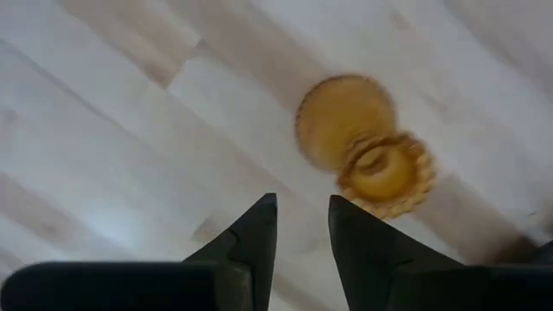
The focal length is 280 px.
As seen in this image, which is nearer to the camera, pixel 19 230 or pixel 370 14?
pixel 370 14

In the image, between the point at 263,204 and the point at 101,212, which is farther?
the point at 101,212

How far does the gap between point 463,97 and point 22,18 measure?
28.4cm

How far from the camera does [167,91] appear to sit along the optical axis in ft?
0.606

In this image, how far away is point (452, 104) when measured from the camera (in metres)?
0.174

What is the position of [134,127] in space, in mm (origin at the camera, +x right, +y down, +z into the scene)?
(-97, -19, 193)

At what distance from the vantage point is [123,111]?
0.626ft

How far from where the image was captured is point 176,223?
0.693 feet

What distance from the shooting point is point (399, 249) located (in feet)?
0.210

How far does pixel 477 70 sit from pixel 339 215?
144mm

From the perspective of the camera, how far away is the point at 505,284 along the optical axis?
3.5 cm

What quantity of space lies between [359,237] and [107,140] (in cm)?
18.9

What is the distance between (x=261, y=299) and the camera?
72 mm

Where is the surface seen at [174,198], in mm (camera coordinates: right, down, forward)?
(-74, 31, 206)

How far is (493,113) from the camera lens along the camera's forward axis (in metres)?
0.173

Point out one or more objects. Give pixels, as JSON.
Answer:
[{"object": "ribbed amber holder", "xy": [374, 156]}]

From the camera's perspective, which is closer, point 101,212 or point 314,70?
point 314,70

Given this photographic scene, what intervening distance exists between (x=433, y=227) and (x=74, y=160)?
261mm
